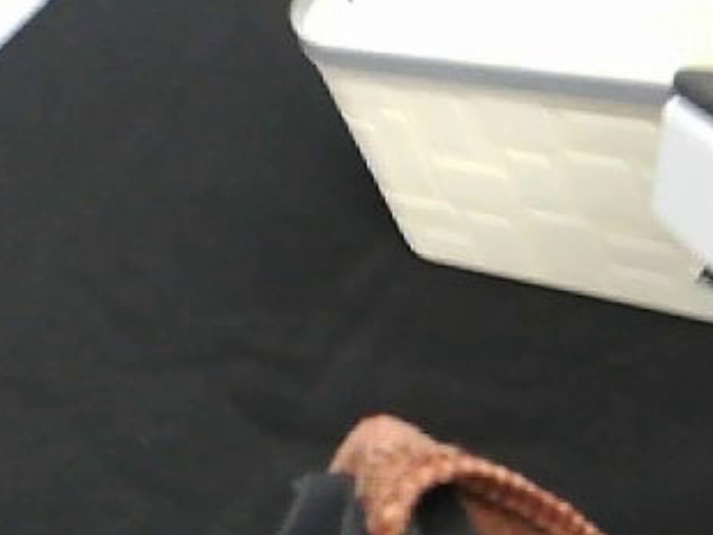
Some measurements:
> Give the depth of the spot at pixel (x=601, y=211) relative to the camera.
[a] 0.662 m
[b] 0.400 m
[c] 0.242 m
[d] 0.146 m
a
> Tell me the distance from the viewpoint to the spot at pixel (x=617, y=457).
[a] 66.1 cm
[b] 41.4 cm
a
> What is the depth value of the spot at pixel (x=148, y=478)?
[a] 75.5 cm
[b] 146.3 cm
a
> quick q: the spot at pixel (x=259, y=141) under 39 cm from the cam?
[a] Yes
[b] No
b
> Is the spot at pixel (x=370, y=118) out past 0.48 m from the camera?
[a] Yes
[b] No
a
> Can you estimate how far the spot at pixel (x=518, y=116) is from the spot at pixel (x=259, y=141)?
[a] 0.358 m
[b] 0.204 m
a
